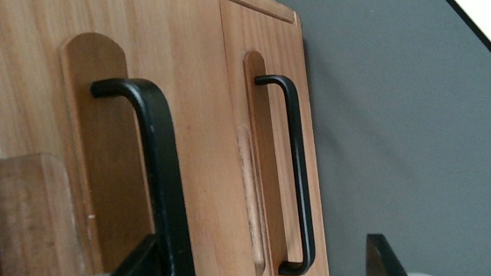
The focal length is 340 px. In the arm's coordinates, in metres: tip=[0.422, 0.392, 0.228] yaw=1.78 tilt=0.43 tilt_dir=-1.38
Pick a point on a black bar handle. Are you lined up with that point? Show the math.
Black bar handle: at (143, 93)
Where the gripper would land: (369, 145)
Error right in the picture ≈ -0.033 m
Error up in the picture ≈ 0.068 m
Picture right, in the arm's axes = (cos(yaw), sin(yaw)) = (cos(1.78), sin(1.78)) = (-0.208, 0.978)
Picture up, in the arm's axes = (-sin(yaw), cos(yaw)) = (-0.978, -0.208)
Move = error right * picture right + error up * picture up = -0.033 * (-0.208, 0.978) + 0.068 * (-0.978, -0.208) = (-0.060, -0.046) m
Target = tip + move = (0.422, 0.392) + (-0.060, -0.046) = (0.362, 0.346) m
Distance to move = sqrt((-0.060)^2 + (-0.046)^2) = 0.076 m
Lined up (within 0.02 m)? 0.076 >= 0.02, so no
